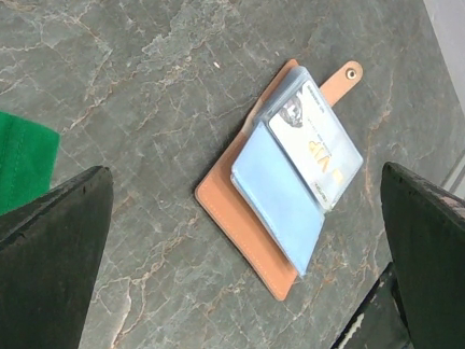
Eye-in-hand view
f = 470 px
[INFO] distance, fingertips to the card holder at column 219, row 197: 14 centimetres
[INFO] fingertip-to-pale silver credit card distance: 20 centimetres
